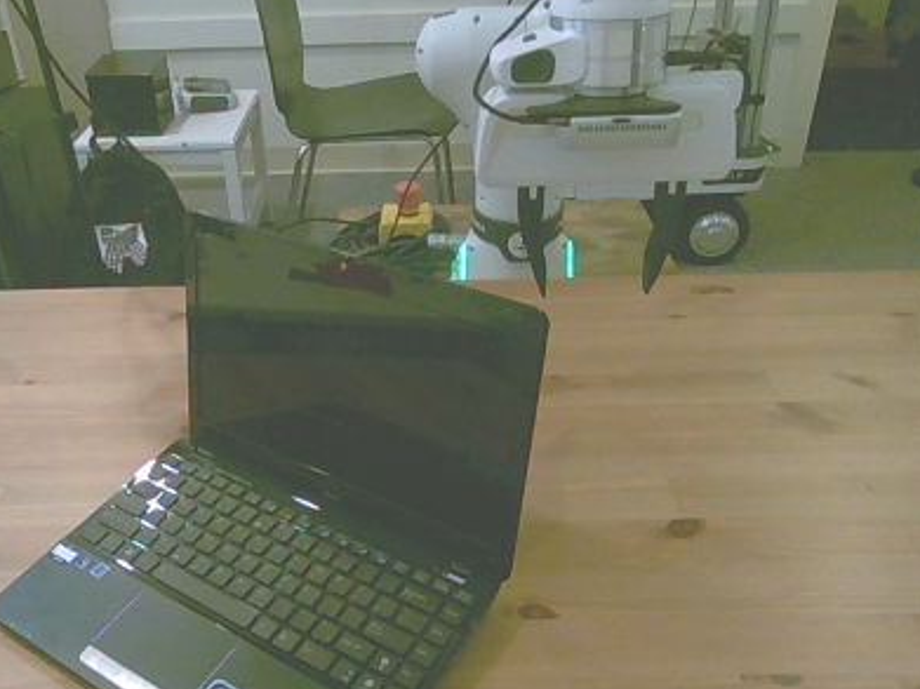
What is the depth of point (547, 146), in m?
0.695
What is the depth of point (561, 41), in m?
0.650
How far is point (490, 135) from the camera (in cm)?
68.8
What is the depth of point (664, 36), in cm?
64.5
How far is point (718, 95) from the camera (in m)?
0.672
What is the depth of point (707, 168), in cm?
69.7
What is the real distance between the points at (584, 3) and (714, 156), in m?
0.156
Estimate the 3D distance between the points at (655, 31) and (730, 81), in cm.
8.5
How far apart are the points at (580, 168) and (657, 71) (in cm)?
8.9
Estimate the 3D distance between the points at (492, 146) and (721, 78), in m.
0.174
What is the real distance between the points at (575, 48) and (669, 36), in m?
0.070
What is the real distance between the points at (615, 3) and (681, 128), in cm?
11.4
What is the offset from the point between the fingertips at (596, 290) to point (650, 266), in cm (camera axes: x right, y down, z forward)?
3.9, -1.8, -2.3
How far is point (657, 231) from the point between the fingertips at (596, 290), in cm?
7.0
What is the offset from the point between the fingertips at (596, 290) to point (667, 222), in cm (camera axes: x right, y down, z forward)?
4.6, -5.1, -4.1
